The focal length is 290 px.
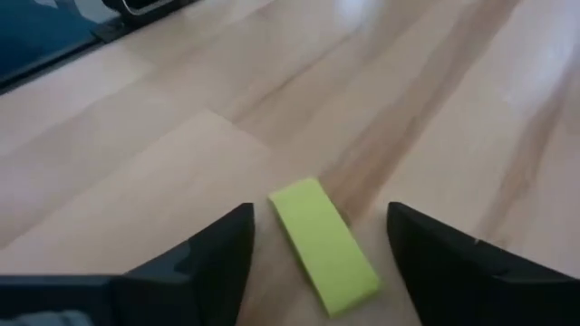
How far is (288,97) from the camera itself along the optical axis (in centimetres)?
13.6

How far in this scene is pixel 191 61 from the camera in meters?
0.152

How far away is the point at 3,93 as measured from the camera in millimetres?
140

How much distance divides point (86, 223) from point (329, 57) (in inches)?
5.05

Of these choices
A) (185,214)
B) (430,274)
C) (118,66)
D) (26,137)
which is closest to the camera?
(430,274)

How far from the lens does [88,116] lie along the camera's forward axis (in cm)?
13.1

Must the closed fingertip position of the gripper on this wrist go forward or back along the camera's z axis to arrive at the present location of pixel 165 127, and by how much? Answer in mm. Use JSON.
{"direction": "forward", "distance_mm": 18}

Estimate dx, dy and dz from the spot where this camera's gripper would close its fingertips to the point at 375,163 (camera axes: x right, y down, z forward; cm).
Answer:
(2.2, -1.9, 0.6)

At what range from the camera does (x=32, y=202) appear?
0.105m

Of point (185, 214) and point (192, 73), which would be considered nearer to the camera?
point (185, 214)

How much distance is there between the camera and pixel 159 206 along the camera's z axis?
10.5 centimetres

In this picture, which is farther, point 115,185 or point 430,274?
point 115,185

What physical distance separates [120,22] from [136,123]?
8.8 centimetres

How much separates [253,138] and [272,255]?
1.96 inches

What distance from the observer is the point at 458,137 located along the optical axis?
122 mm

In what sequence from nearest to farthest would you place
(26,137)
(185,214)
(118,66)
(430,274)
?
(430,274) < (185,214) < (26,137) < (118,66)

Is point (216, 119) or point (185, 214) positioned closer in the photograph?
point (185, 214)

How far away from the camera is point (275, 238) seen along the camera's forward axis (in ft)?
0.326

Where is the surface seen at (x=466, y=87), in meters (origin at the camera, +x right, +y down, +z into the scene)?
(0.083, -0.036, 0.138)

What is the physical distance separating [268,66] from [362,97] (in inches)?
1.96

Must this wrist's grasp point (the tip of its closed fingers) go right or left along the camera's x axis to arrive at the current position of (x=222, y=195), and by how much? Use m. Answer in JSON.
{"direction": "left", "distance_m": 0.036}

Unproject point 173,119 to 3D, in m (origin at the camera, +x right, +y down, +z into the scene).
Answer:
(-0.052, -0.020, 0.130)

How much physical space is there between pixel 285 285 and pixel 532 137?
4.63 inches

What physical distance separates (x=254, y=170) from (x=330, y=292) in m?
0.052

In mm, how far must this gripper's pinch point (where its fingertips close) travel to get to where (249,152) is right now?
37

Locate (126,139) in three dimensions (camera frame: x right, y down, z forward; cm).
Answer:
(-7.0, -1.1, 12.4)

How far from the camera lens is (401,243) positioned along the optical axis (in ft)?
0.309
